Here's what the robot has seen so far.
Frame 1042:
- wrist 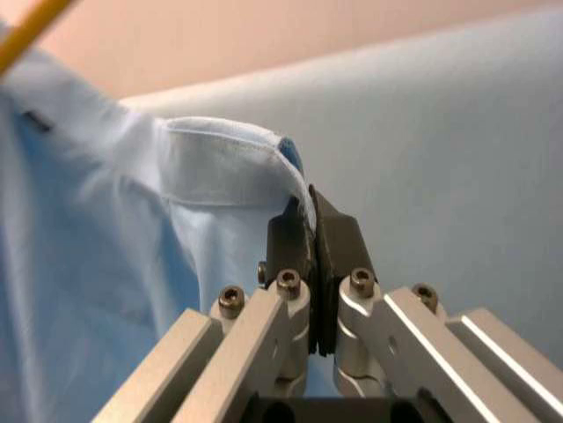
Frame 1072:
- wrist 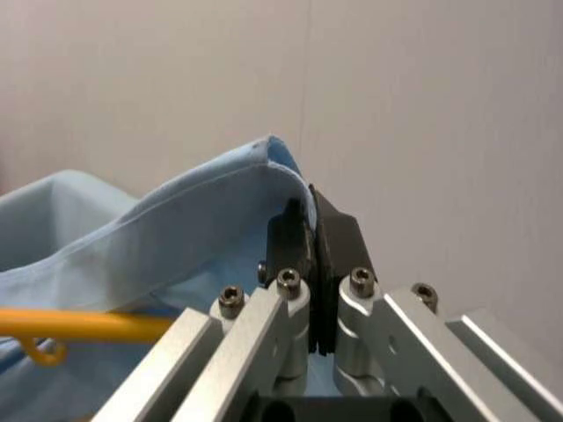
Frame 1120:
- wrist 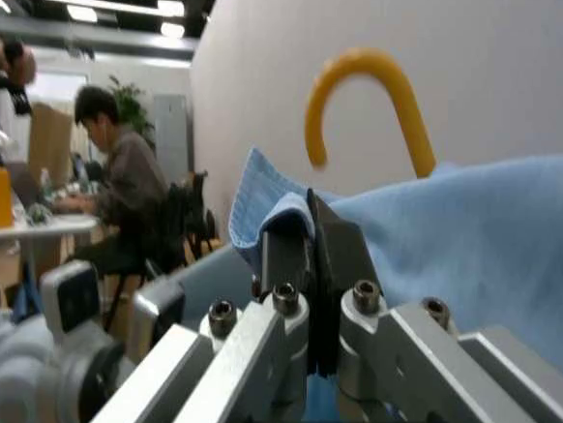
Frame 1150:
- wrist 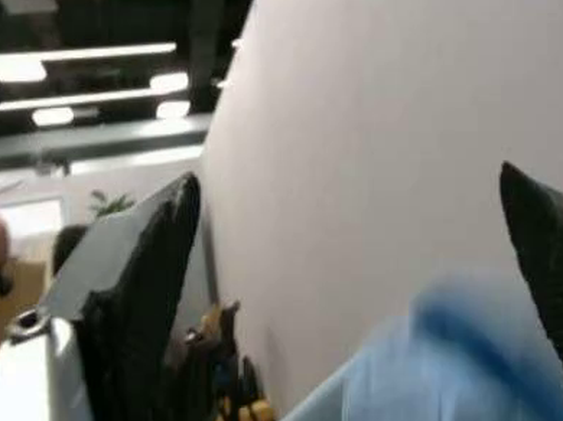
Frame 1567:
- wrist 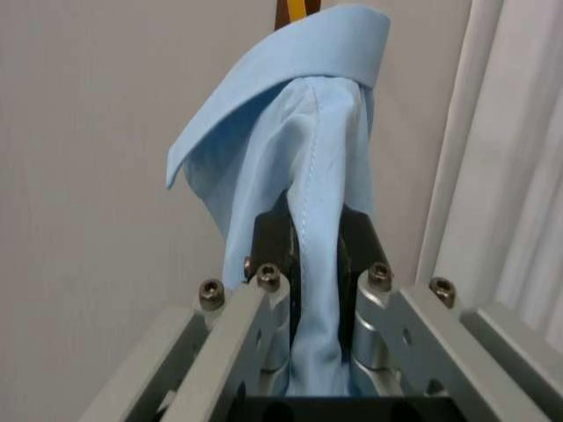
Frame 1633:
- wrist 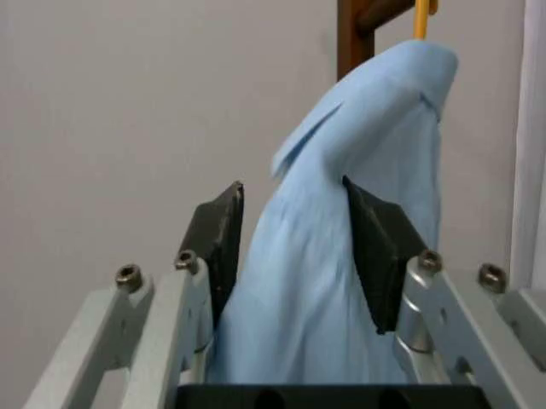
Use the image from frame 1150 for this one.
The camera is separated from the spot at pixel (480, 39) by 0.97 metres.
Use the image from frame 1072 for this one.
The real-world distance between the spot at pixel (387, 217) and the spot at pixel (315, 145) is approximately 0.17 metres.
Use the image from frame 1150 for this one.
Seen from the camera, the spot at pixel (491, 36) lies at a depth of 0.93 metres.
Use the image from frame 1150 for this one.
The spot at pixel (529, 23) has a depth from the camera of 0.83 metres.
